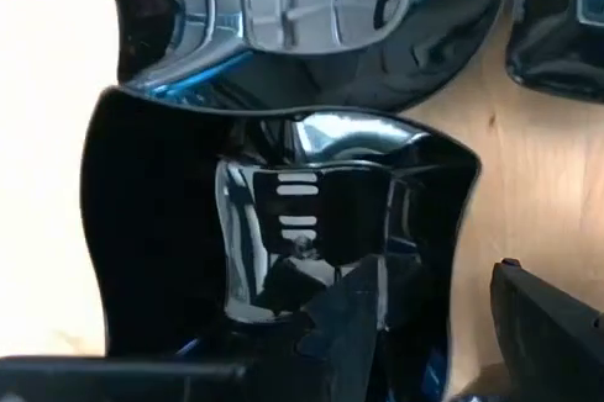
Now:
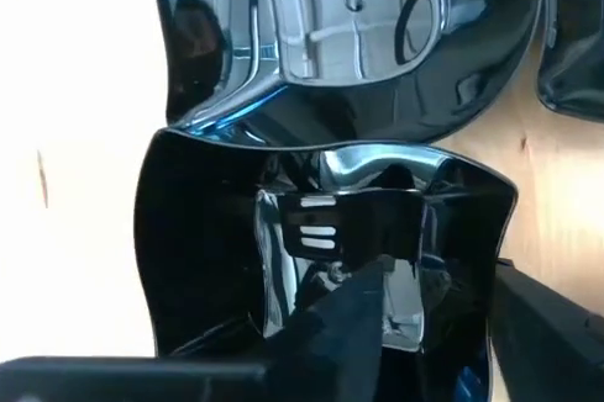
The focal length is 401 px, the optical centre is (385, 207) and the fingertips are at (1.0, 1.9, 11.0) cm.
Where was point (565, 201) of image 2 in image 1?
[530, 179]
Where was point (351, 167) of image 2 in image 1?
[321, 139]
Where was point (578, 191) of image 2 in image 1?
[543, 169]
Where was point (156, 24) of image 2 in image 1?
out of view
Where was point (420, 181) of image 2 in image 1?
[388, 155]
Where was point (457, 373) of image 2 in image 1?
[426, 360]
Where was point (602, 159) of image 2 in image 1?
[568, 138]
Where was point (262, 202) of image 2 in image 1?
[225, 174]
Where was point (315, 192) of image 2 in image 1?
[284, 166]
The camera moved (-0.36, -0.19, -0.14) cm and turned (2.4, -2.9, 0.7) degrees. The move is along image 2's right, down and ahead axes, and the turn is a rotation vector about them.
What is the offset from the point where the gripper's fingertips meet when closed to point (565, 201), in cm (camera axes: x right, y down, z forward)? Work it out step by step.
Same point in image 1: (530, 179)
Lens distortion: small
With the camera's turn undone = (530, 179) rotated by (-2.4, 2.9, -0.7) degrees = (553, 194)
Disparity in x = 553 - 565 = -12 px
Pixels from centre = 553 - 385 = 168 px
Depth = (focal length * move right - pixels from centre * move ahead) / disparity = (401 * (-0.36) - 168 * (-0.14)) / (-12) = (-144.36 - (-23.52)) / (-12) = -120.84 / (-12) = 10.1 cm
Right of the camera = (x - centre x) * depth / focal length = (565 - 385) * 10.1 / 401 = 4.5 cm
Down from the camera = (y - centre y) * depth / focal length = (201 - 207) * 10.1 / 401 = -0.2 cm
Offset = (right, down, depth) - fingertips = (4.5, -0.2, 10.1) - (1.0, 1.9, 11.0) = (3.5, -2.1, -0.9) cm
Would closing now pinch that exact spot? no
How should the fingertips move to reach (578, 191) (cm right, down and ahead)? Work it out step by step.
Same point in image 1: (543, 169)
Lens distortion: small, but the shift is too small to rely on once the turn is undone
Depth by eye ≈ 9.7 cm
Right of the camera = (x - centre x) * depth / focal length = (578 - 385) * 9.7 / 401 = 4.7 cm
Down from the camera = (y - centre y) * depth / focal length = (191 - 207) * 9.7 / 401 = -0.4 cm
Offset = (right, down, depth) - fingertips = (4.7, -0.4, 9.7) - (1.0, 1.9, 11.0) = (3.7, -2.3, -1.3) cm
Would closing now pinch that exact spot? no
